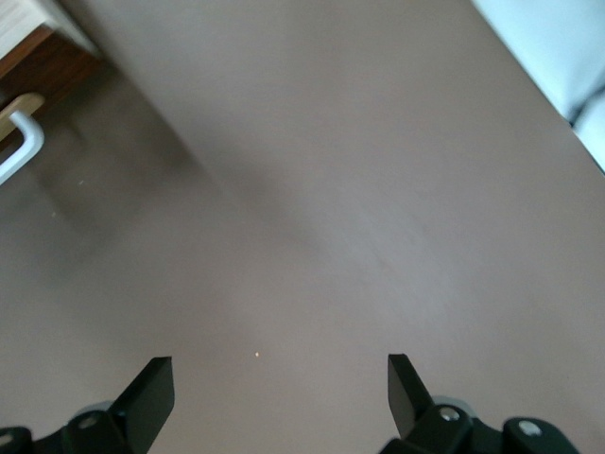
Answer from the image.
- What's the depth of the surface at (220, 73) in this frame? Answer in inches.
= 17.4
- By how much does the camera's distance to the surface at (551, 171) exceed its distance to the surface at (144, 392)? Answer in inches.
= 12.8
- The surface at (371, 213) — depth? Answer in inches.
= 18.0
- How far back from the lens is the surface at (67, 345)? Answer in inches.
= 18.8
